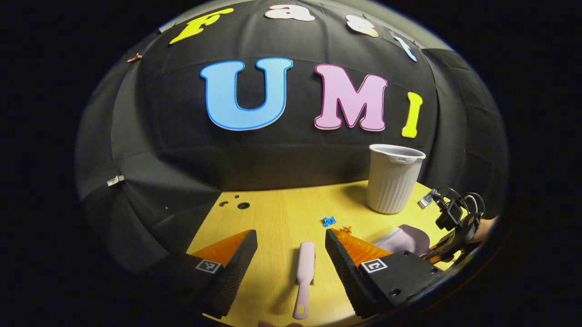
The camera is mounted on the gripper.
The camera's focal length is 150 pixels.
the surface at (209,177) depth from viewpoint (inches): 22.1
greater camera distance (the surface at (214,167), the surface at (230,121)): surface at (214,167)
camera range to the surface at (201,82) (inches): 14.1
the surface at (378,145) z-depth (inches): 20.4
